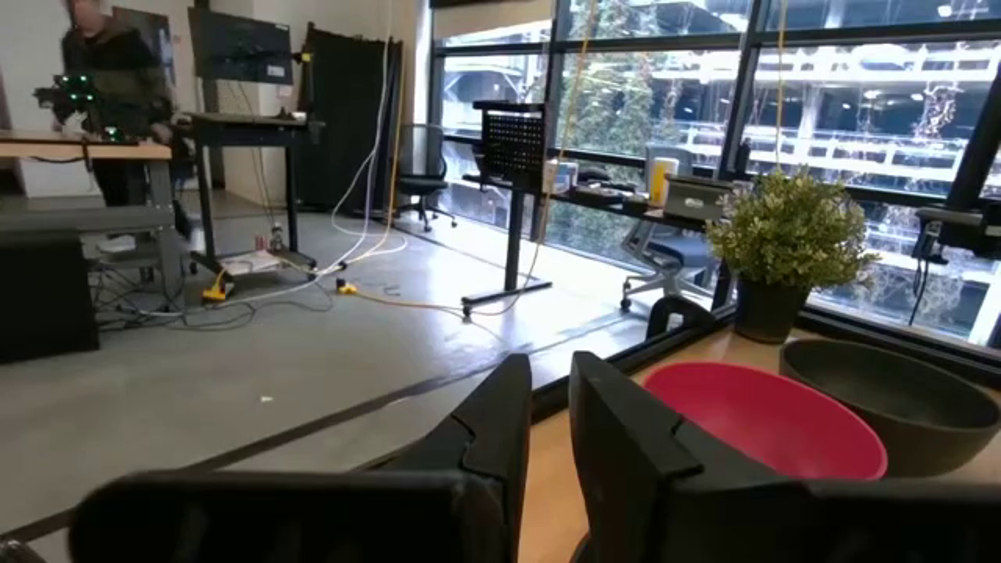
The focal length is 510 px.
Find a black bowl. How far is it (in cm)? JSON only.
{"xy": [923, 404], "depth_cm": 44.5}
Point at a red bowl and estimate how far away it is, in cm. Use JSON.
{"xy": [776, 419], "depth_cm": 39.1}
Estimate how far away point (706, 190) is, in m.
2.01
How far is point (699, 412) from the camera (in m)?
0.41
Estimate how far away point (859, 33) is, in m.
2.77
